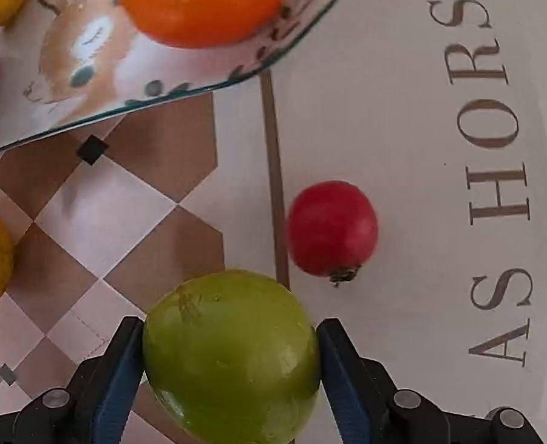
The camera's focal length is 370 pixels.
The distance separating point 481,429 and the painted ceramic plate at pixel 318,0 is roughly 0.136 meters.
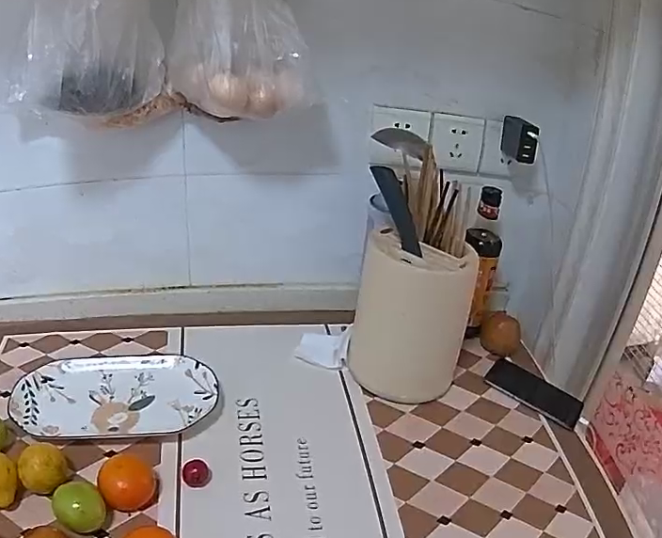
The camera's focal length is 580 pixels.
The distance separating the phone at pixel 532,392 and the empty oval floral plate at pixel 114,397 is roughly 0.605 meters.
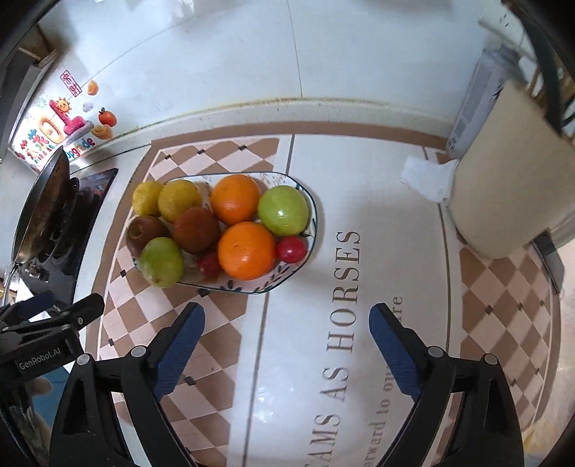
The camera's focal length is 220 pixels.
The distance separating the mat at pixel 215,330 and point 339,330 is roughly 0.144 meters.
